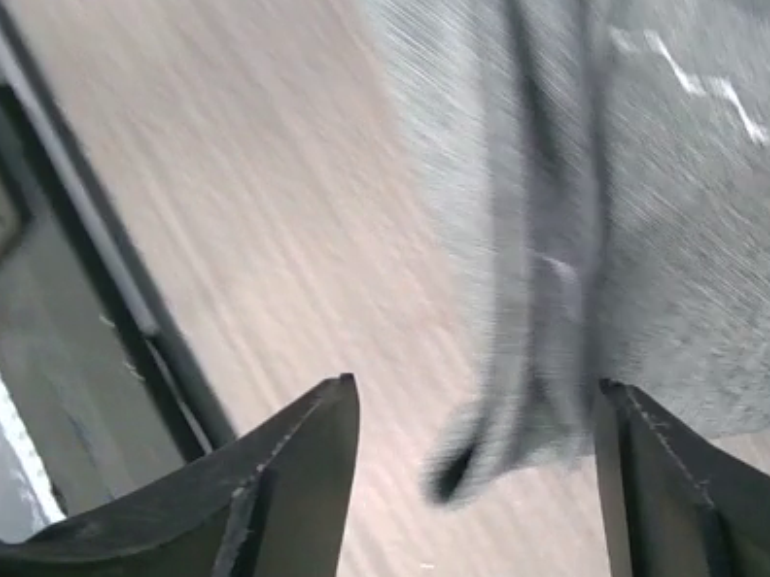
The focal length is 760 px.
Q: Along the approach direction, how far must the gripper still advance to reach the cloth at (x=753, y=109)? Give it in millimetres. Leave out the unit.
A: 75
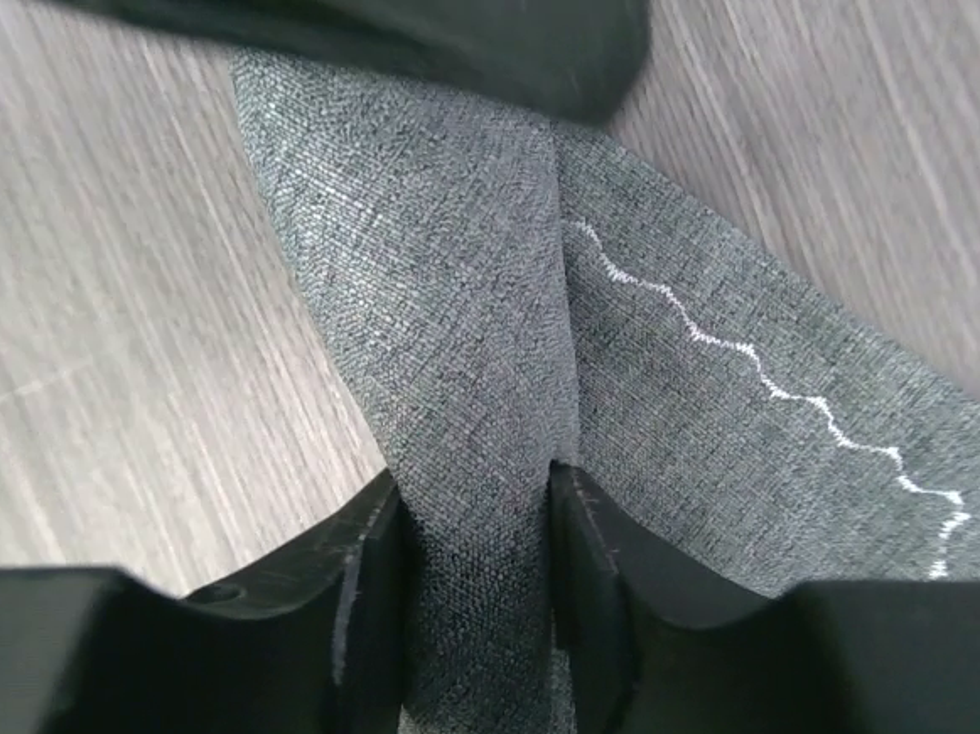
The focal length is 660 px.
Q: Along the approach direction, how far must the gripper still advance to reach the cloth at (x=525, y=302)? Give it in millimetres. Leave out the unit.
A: 13
